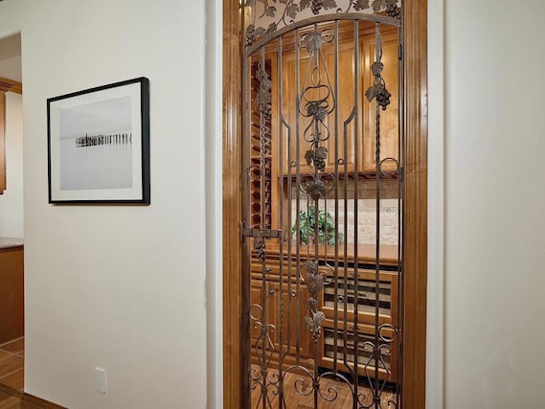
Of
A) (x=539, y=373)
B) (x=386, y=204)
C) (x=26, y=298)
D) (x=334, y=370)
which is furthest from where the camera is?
(x=386, y=204)

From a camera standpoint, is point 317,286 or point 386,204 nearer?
point 317,286

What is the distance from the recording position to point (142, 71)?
164 centimetres

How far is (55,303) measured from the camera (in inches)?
77.4

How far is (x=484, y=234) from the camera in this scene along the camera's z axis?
109 centimetres

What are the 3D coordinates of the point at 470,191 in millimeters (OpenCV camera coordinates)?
(689, -46, 1107)

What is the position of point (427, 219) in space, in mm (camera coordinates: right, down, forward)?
(562, 55, 1158)

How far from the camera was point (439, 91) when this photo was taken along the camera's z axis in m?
1.13

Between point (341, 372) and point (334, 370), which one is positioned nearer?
point (334, 370)

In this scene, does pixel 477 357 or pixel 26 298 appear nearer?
pixel 477 357

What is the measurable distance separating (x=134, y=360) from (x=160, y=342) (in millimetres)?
212

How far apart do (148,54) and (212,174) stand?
69 centimetres

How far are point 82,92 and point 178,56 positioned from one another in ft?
2.13

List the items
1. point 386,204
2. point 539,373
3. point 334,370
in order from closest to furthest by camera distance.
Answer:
point 539,373 → point 334,370 → point 386,204

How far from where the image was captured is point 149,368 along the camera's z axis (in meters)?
1.65

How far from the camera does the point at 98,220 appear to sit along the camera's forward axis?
181 cm

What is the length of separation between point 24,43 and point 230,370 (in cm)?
226

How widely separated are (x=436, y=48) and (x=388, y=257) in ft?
3.62

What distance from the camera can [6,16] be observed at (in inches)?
83.2

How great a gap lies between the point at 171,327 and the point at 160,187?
0.68 meters

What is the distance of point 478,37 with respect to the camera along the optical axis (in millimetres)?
1089

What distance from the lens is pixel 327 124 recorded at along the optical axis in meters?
1.40

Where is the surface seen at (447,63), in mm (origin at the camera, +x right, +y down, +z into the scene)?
(620, -498, 1131)
